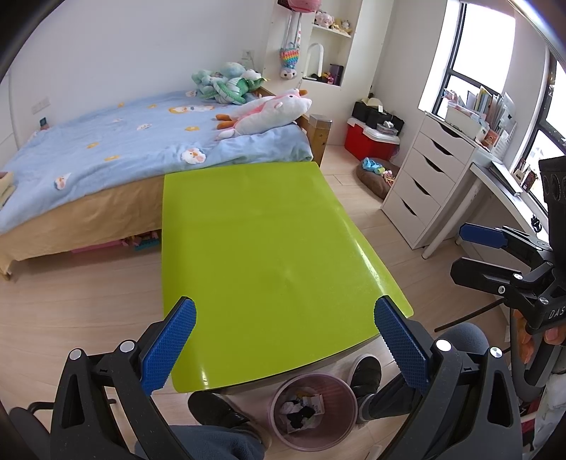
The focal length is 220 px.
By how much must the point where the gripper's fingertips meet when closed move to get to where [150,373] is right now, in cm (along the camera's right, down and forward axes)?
(-5.0, 1.5, -7.2)

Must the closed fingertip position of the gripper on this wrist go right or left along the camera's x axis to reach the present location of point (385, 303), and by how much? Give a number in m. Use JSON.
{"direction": "right", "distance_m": 0.050}

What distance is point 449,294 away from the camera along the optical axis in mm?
908

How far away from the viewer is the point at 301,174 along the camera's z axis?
2.165ft

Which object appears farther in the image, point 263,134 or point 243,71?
point 243,71

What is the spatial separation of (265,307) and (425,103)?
1908 millimetres

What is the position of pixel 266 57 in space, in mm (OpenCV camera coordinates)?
(-134, -1254, 1100)

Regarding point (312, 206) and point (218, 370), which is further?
point (312, 206)

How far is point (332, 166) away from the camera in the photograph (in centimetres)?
155.3

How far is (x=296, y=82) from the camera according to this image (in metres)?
1.32

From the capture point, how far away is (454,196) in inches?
31.22

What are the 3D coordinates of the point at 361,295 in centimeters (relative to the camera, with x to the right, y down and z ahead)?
(14.8, 11.0, 40.2)

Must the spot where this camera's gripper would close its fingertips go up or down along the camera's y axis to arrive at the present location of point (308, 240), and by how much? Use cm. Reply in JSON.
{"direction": "up", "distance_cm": 3.3}

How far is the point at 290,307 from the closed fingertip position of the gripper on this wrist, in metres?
0.25

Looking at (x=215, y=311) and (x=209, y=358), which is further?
(x=215, y=311)

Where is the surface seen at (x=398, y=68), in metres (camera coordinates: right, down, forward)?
(0.961, -1.467, 1.233)

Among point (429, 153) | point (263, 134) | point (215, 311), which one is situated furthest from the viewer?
point (429, 153)

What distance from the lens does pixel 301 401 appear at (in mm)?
515

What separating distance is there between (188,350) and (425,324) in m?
0.95

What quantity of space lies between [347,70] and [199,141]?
144.2cm

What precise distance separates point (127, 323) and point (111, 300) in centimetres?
13.4

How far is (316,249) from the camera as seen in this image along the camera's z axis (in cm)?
46.5

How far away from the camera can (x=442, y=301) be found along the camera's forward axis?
87.1 cm

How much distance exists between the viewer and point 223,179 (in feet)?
1.91

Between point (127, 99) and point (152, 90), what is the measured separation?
0.726ft

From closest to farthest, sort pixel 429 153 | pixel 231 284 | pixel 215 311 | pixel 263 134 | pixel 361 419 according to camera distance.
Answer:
pixel 215 311 < pixel 231 284 < pixel 361 419 < pixel 263 134 < pixel 429 153

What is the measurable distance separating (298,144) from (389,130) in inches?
47.83
